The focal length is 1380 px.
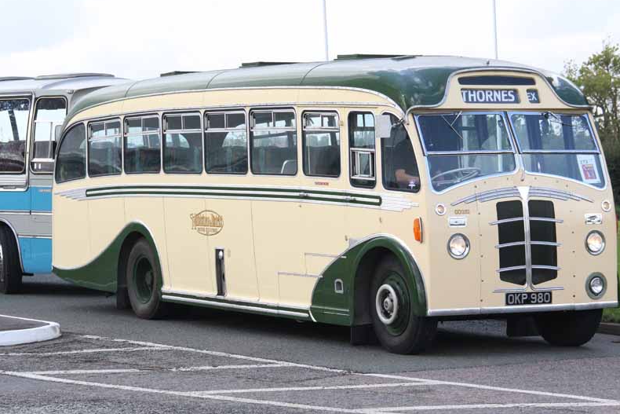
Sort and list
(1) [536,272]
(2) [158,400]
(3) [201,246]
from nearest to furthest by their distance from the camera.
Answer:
1. (2) [158,400]
2. (1) [536,272]
3. (3) [201,246]

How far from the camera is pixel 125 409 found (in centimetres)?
993

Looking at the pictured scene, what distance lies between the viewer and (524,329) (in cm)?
1397

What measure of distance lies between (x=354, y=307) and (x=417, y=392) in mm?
2917

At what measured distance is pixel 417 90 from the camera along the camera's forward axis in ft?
42.4

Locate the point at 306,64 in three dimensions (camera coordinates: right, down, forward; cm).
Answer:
(-4, -151, 1464)

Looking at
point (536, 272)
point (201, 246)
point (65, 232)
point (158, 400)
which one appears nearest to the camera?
point (158, 400)

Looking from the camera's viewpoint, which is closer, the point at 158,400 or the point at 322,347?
the point at 158,400

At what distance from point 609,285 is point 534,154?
145 centimetres

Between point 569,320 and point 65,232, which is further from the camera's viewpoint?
point 65,232

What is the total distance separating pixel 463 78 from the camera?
13.2 meters

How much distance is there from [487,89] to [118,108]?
237 inches

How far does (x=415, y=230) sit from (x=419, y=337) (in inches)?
39.9

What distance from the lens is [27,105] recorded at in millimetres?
20872

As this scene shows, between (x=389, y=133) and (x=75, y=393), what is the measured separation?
4.00m

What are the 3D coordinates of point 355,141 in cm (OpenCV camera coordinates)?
(44, -64, 1348)

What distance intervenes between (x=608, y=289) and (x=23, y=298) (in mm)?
9865

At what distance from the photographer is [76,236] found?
1856cm

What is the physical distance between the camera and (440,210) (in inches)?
493

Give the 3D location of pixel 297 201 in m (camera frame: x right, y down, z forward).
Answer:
(-0.13, -0.06, 14.28)

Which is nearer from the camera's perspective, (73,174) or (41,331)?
(41,331)

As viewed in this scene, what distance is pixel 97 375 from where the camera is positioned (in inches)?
467

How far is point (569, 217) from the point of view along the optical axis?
12.9 meters
